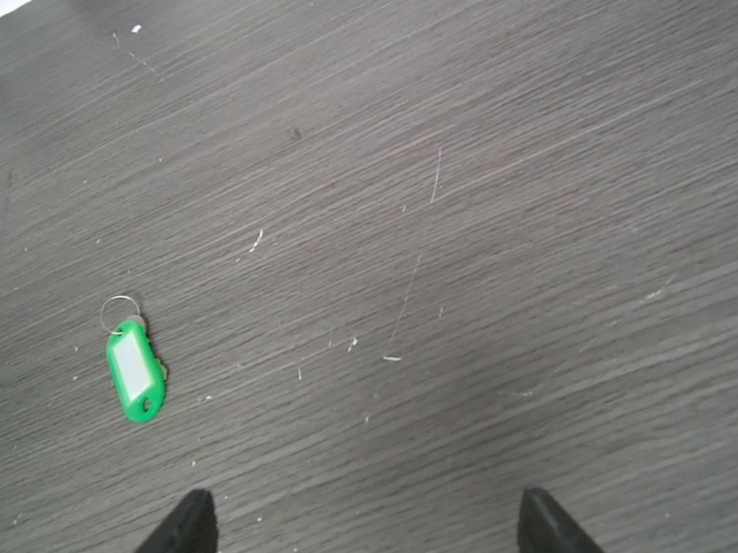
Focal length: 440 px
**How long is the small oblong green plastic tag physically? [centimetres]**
4.8

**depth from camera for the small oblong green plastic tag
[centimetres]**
20.7

